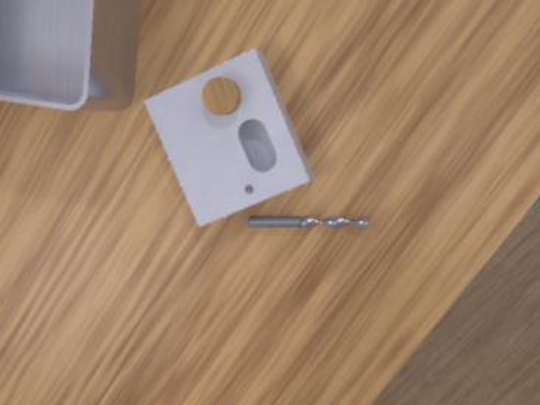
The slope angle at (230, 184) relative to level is 0 degrees.
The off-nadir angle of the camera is 15 degrees.
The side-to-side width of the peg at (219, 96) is 2.3 centimetres.
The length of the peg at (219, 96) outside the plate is 0.8 centimetres.
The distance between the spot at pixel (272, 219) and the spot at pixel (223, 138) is 6.0 centimetres.
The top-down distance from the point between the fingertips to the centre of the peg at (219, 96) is 12.3 centimetres.
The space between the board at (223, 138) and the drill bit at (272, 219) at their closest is 0.6 centimetres.
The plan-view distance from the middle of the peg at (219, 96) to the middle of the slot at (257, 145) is 3.6 centimetres.
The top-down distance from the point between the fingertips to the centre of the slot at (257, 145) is 8.7 centimetres.
